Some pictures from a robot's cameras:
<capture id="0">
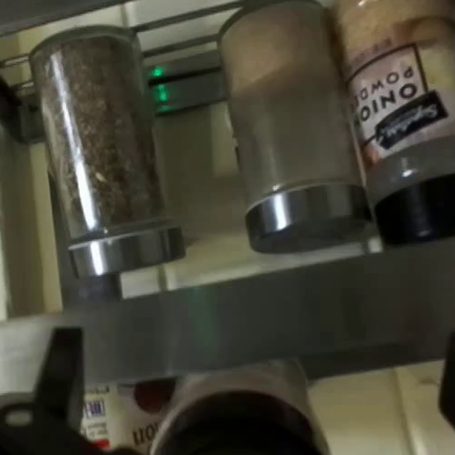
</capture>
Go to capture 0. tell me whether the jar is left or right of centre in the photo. left
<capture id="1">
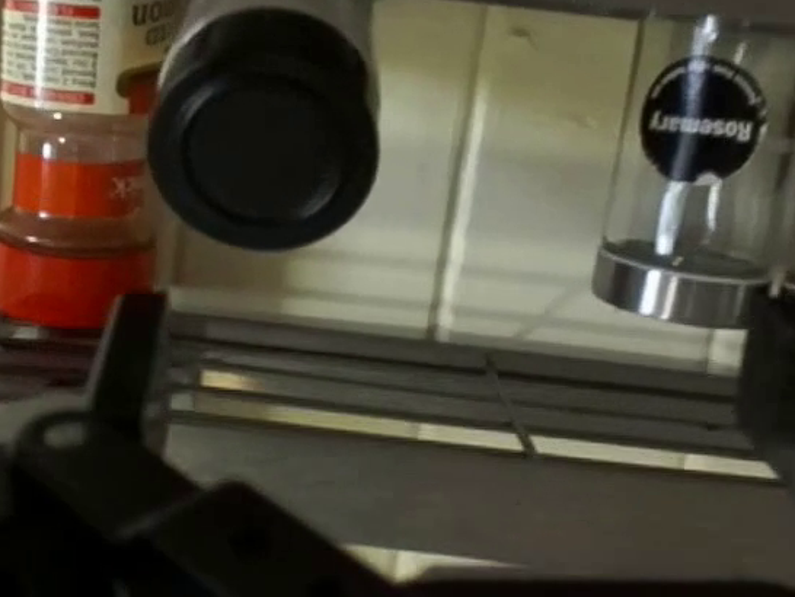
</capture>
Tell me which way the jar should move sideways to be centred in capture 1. left
